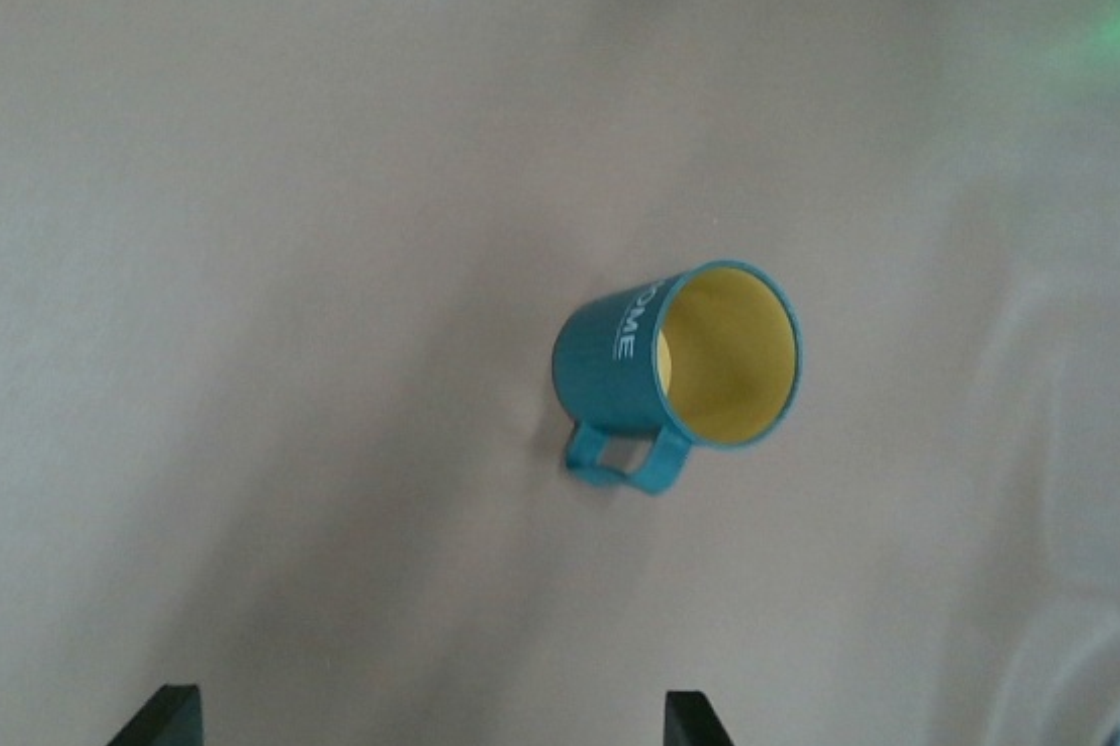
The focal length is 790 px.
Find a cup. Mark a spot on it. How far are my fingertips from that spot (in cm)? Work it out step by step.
Where the fingertips would meet: pixel (436, 705), depth ~ 16.4 cm
Cup: pixel (684, 360), depth ~ 40.5 cm
Forward = object depth - fingertip depth = 40.5 - 16.4 = 24.1 cm
Right of the fingertips ~ 11.3 cm
Down from the fingertips ~ -8.7 cm
Straight-line distance = sqrt(forward**2 + right**2 + down**2) = sqrt(24.1**2 + 11.3**2 + (-8.7)**2) = 28.0 cm
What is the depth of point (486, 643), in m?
0.39
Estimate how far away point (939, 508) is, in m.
0.52
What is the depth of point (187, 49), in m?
0.34
